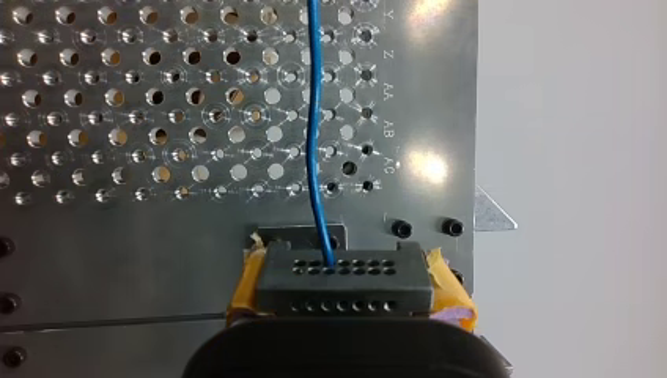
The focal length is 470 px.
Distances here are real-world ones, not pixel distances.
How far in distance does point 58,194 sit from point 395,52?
19.2 cm

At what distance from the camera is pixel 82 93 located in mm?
241

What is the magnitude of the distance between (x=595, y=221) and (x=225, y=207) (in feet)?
0.77

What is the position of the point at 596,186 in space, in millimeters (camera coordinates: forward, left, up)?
(301, -166, 10)

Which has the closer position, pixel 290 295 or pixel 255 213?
pixel 290 295

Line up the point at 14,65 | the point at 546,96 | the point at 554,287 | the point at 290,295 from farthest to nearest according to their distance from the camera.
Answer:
the point at 554,287, the point at 546,96, the point at 14,65, the point at 290,295

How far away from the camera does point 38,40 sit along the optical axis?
0.23m

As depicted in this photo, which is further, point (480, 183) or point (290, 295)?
point (480, 183)

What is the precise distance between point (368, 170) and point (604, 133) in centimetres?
15.3

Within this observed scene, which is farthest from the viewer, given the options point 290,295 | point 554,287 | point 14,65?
point 554,287

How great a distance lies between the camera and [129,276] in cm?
25.6

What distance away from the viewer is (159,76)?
243 millimetres

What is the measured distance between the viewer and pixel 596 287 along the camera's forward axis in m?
0.32

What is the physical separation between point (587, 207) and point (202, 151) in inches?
9.44

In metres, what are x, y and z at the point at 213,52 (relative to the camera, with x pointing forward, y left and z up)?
(0.245, 0.063, 0.077)

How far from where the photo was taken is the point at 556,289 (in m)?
0.32

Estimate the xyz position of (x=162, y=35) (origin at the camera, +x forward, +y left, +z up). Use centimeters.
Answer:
(24.1, 8.8, 8.5)

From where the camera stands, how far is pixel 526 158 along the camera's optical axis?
0.948 feet

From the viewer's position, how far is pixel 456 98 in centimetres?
26.2

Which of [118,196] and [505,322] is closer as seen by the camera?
[118,196]

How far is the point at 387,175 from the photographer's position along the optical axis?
10.36 inches

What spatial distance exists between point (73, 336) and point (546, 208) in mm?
287

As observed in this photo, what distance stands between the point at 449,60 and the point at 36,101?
21.5 cm
